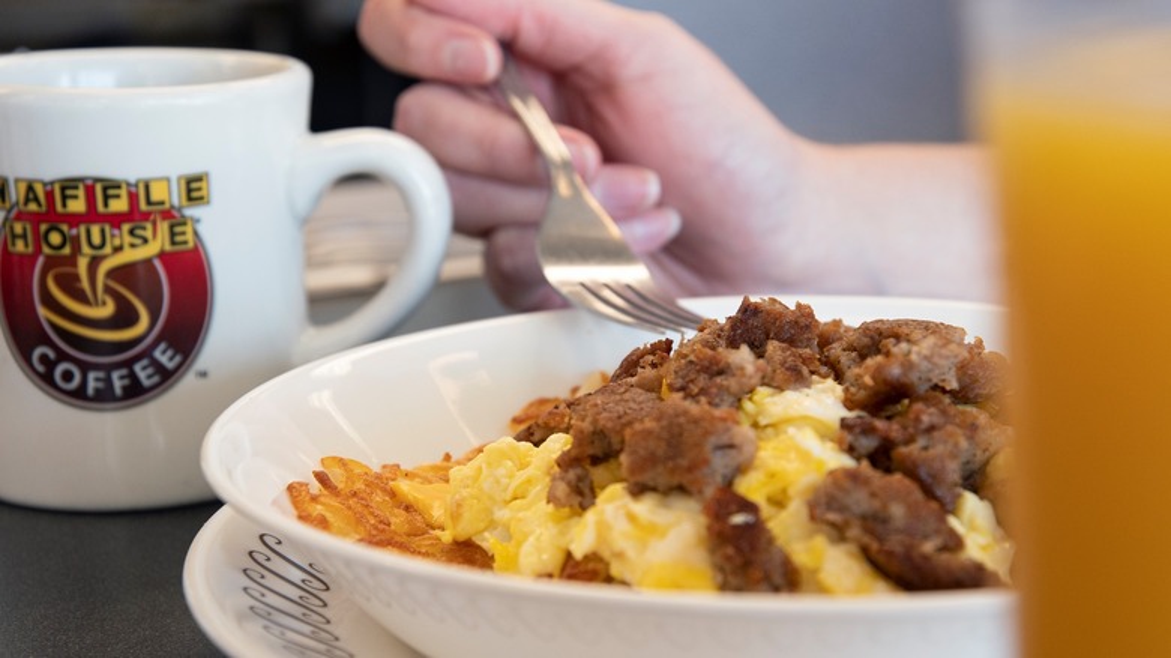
In this image, is the silver fork narrower than 50 millimeters?

yep

Checking: how far is the fork handle @ (538, 125) from the silver fork @ (587, 233)? Roughly is fine.

~65 millimeters

